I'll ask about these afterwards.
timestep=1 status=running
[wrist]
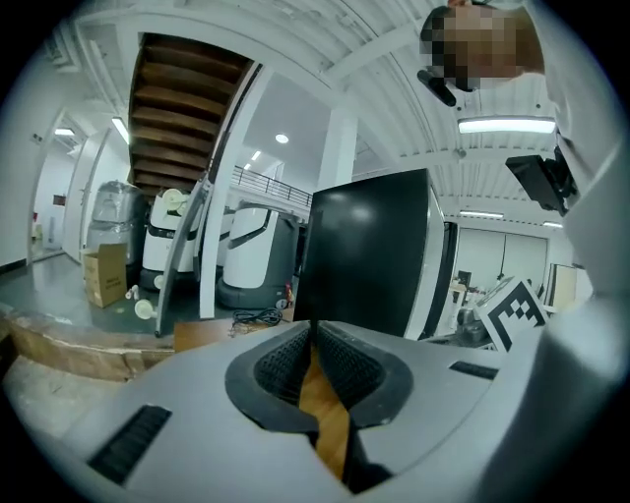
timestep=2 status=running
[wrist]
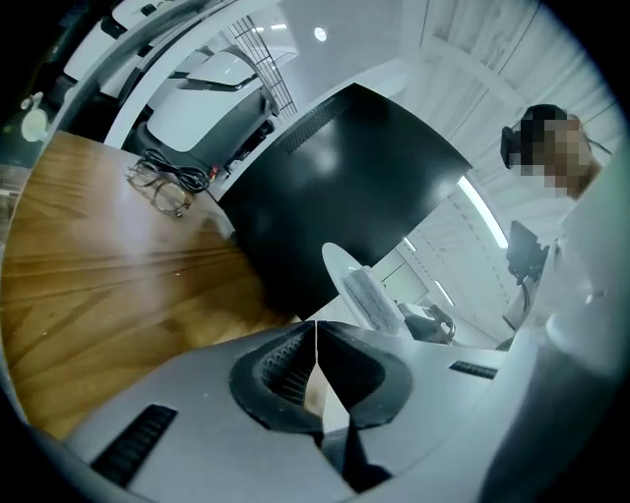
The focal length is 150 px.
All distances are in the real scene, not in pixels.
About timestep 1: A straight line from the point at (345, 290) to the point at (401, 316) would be 16 centimetres long.
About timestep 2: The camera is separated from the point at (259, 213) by 29 centimetres.
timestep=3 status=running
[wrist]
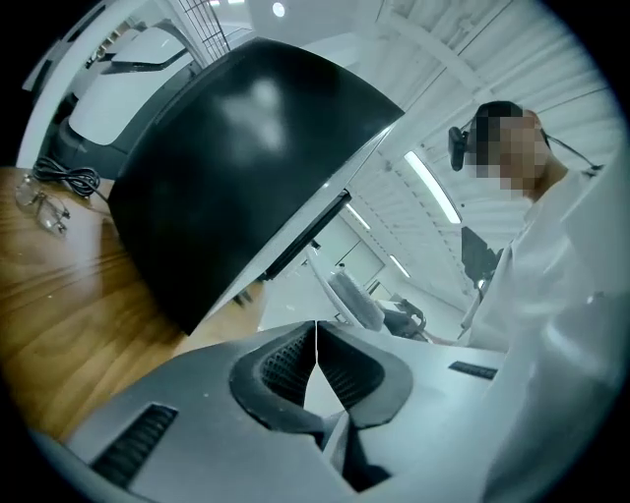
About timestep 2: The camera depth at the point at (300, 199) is 28 centimetres.
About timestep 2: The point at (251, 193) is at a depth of 30 centimetres.
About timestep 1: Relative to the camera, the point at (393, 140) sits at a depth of 215 centimetres.
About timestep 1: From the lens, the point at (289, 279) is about 166 centimetres away.
